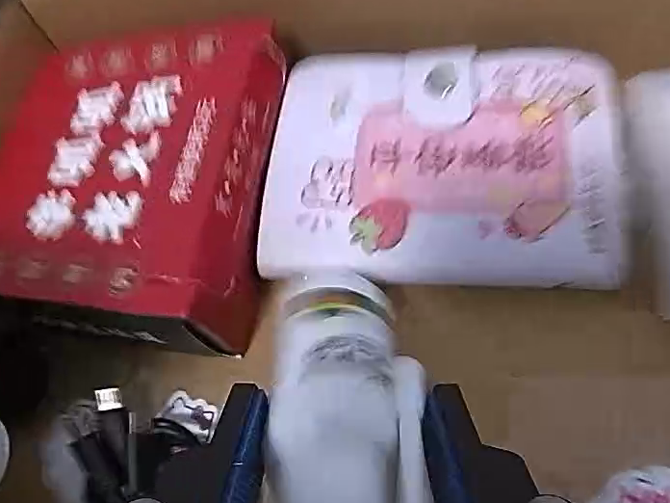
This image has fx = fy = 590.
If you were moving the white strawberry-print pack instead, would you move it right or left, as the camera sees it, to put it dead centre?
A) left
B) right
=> A)
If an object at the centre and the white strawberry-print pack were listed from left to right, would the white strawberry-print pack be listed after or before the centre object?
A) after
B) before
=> A)
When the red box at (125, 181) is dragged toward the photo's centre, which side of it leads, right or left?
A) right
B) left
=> A)
